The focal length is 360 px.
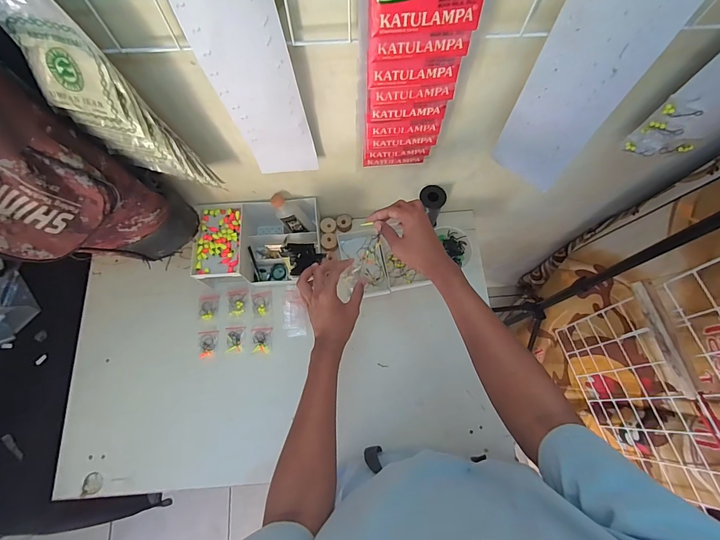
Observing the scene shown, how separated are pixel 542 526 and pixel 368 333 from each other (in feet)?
1.446

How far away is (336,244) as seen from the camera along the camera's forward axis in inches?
29.30

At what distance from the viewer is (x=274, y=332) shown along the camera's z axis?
0.706 meters

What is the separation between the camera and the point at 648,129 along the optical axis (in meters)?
0.515

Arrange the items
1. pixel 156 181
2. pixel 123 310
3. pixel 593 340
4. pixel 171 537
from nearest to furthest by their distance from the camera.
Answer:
1. pixel 156 181
2. pixel 123 310
3. pixel 593 340
4. pixel 171 537

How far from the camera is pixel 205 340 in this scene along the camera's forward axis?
70.4 cm

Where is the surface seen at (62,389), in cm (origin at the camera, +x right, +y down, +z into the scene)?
(-55.8, 22.4, 68.2)

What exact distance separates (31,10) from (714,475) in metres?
1.072

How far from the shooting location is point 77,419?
2.204 ft

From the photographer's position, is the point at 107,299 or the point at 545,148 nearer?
the point at 545,148

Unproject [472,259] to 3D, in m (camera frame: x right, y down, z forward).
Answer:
(0.222, -0.021, 0.717)

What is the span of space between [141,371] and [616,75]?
0.845 meters

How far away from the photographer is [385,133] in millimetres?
496

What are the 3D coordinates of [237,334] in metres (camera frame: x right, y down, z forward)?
(-0.240, 0.126, 0.709)

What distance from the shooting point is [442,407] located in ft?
2.210

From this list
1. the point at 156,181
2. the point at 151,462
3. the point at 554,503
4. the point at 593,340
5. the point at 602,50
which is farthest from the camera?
the point at 593,340

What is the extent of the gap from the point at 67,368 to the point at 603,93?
95.1 centimetres

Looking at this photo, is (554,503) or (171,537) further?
(171,537)

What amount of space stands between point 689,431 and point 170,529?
146.3cm

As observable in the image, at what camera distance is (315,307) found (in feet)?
1.811

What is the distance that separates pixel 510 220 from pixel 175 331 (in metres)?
0.770

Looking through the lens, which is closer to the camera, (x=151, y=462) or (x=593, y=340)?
(x=151, y=462)

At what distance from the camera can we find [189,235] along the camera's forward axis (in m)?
0.643
